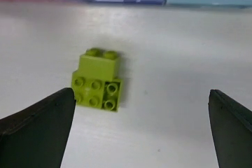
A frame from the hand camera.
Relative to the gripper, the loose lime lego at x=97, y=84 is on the left.
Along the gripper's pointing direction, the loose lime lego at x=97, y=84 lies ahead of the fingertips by 6 centimetres.
